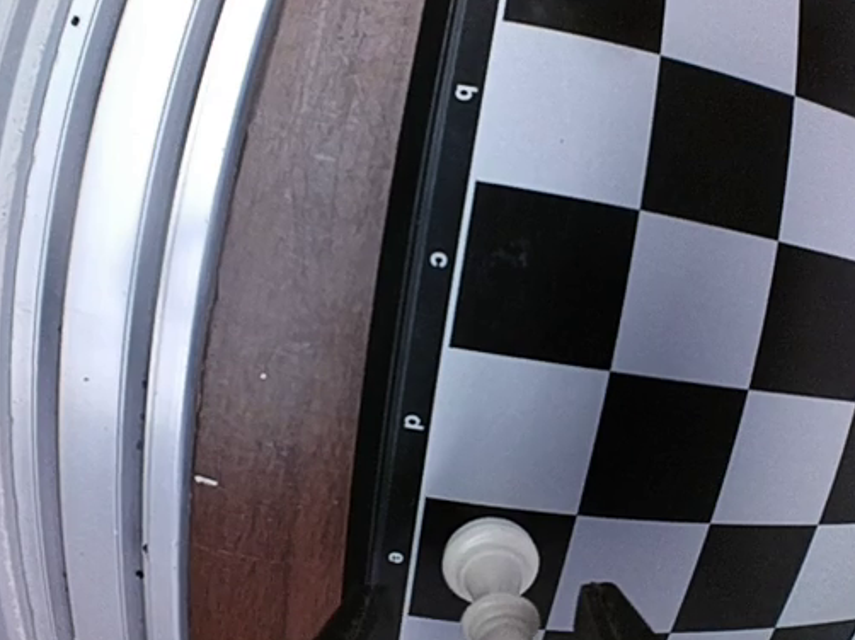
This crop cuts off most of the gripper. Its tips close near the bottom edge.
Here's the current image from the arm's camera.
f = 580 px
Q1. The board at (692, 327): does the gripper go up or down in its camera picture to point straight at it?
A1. Up

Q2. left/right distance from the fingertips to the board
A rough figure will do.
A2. 0.04m to the right

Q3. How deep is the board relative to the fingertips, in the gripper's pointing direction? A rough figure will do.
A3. 0.04m

